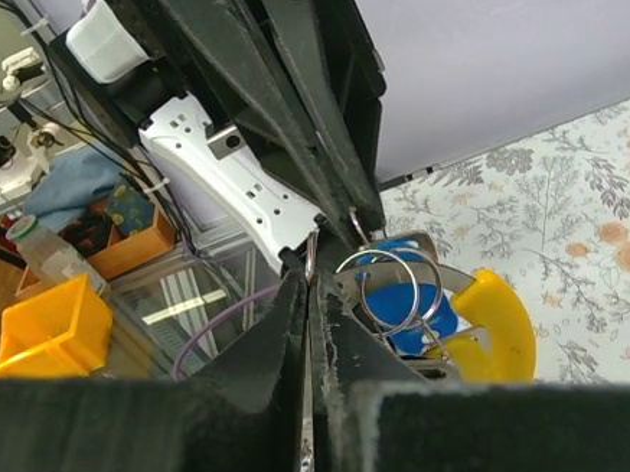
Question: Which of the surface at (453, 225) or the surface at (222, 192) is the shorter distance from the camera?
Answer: the surface at (222, 192)

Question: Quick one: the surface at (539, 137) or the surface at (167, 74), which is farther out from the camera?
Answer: the surface at (539, 137)

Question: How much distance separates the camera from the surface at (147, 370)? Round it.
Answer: 0.72 meters

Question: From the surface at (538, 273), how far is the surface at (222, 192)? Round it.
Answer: 0.33 meters

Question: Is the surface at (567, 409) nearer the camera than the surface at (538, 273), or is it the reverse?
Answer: the surface at (567, 409)

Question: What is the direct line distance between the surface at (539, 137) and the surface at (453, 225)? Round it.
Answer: 0.17 meters

